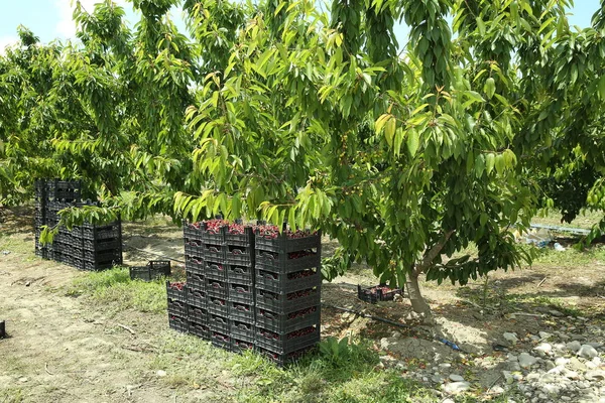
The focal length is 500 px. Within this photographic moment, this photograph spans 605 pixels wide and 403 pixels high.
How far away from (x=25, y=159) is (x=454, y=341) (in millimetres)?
10232

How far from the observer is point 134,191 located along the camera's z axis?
7922mm

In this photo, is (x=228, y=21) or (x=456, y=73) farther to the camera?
(x=228, y=21)

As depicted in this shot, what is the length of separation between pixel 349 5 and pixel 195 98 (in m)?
4.11

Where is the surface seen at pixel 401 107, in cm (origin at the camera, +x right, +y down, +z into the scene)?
(66, -63, 331)

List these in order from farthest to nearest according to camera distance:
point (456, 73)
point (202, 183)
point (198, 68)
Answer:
1. point (198, 68)
2. point (202, 183)
3. point (456, 73)

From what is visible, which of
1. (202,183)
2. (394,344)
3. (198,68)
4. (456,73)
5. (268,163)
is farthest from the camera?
(198,68)

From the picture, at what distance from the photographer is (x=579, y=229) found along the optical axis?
12422 millimetres

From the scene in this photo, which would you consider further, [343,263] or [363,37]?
[343,263]

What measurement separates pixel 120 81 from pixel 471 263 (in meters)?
6.50

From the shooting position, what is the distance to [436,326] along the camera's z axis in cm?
530

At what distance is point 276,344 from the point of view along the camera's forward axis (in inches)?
178

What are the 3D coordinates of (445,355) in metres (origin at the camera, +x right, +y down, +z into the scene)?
(1.39, 1.49, 4.84)

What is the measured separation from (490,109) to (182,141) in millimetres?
4109

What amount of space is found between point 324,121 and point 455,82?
37.7 inches

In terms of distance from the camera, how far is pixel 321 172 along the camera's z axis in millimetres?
4613

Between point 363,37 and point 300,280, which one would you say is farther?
point 300,280

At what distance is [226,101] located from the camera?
379 centimetres

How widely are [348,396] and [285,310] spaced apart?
0.91 m

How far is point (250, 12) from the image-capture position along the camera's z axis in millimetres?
7074

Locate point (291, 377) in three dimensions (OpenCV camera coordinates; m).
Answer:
(-0.09, 1.52, 4.31)

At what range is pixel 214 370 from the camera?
15.1 feet

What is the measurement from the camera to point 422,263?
540cm
